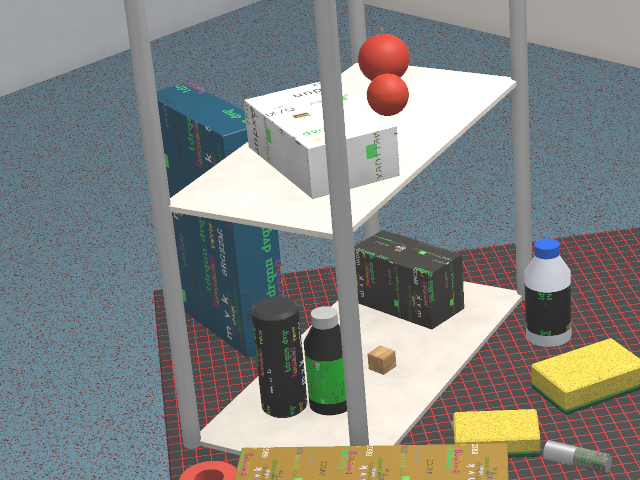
Question: Point (409, 466) further away than the bottle @ (547, 296)? Return JSON.
Answer: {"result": false}

Question: Point (250, 344) further away than the battery @ (577, 456)? Return JSON.
Answer: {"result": true}

Question: Point (71, 351) further away than point (424, 413)? Return JSON.
Answer: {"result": true}

Question: Point (423, 50) further away than the can @ (279, 356)? Return JSON.
Answer: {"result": true}

Question: Depth estimate for the block @ (381, 360), please. (in meters) Return JSON.
Answer: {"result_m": 1.93}

Question: How far into the scene is point (352, 67), counting from the camera? (in meters) Return JSON.
Answer: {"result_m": 2.04}

Question: How far back from the lens is point (240, 363)? (in meters) Return JSON.
Answer: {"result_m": 2.00}

